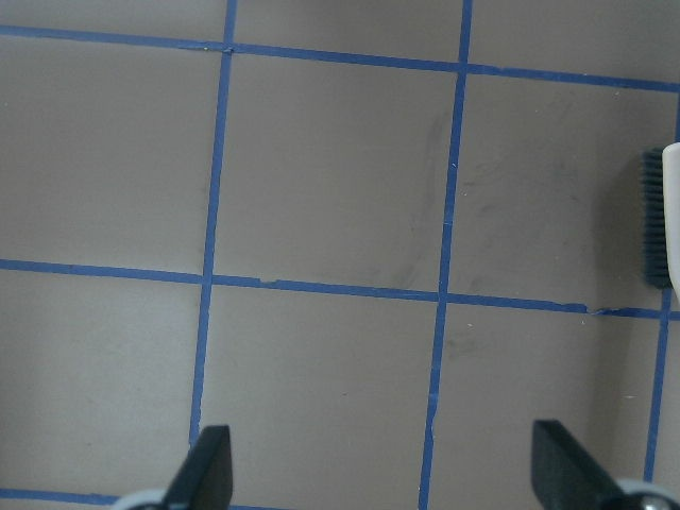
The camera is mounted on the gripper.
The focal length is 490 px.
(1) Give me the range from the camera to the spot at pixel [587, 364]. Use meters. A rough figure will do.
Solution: It's about 0.52 m away.
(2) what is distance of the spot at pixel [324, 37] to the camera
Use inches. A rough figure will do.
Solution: Estimated at 20 in.
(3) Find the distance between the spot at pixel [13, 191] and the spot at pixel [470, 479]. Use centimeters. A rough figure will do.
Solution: roughly 56 cm
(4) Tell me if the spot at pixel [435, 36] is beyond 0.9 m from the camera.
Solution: no
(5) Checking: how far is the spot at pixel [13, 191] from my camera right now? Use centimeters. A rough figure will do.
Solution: Estimated at 50 cm.
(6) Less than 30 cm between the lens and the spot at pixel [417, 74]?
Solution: no
